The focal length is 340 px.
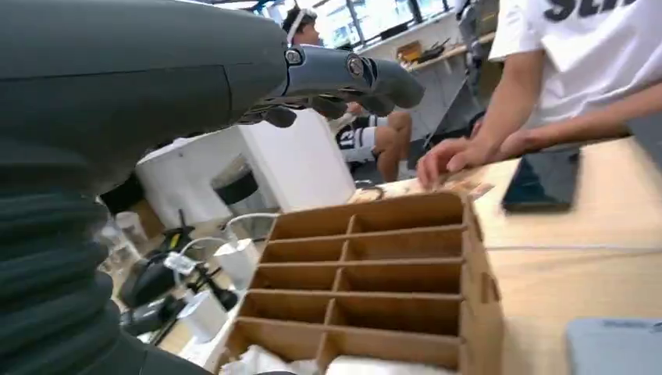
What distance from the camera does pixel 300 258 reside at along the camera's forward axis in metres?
0.292

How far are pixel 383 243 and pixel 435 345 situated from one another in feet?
0.284

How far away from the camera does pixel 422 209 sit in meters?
0.259

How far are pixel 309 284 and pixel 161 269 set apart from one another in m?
0.321

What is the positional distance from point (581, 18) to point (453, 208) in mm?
545

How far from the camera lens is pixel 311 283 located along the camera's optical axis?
272 mm

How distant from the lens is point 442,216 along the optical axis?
0.255 m

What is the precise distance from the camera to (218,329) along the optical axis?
0.347 metres

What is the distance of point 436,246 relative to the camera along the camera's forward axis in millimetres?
238

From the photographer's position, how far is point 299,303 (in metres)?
0.256

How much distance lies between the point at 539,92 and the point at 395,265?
0.596 metres

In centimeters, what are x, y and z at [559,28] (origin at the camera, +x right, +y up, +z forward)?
(39.2, 28.3, 58.1)

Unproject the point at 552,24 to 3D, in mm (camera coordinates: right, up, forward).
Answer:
(381, 292, 585)

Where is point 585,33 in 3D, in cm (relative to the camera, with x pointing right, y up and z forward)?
(42.5, 26.7, 56.4)

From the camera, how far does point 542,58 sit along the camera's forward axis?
2.031 feet

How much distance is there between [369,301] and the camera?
22.5 cm
